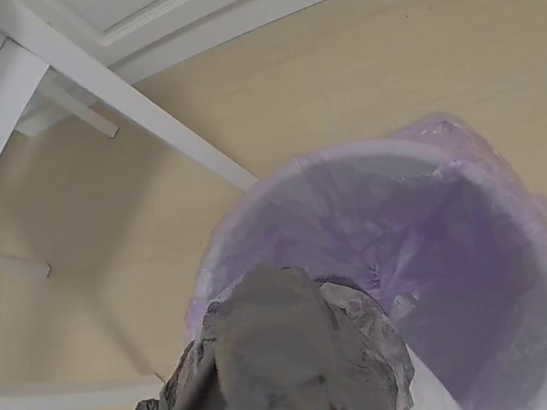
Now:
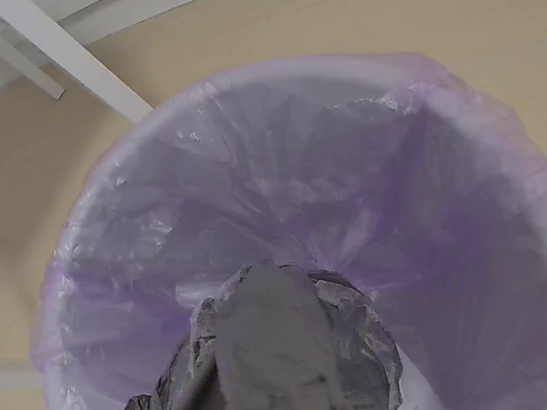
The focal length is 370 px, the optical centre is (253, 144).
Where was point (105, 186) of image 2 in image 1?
[229, 241]
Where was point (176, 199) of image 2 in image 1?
[272, 240]
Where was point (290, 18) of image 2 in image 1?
[326, 54]
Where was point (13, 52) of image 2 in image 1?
[70, 99]
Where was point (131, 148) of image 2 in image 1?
[247, 211]
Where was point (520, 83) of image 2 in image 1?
[535, 104]
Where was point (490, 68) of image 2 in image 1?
[508, 92]
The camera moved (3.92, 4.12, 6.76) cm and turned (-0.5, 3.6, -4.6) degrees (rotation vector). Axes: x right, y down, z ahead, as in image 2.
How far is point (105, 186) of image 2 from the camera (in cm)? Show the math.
In image 1: (229, 241)
Lens distortion: too large to triangulate
Depth by eye ≈ 18.6 cm
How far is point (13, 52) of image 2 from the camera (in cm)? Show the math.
In image 1: (70, 99)
Lens distortion: too large to triangulate
Depth by eye ≈ 56.6 cm
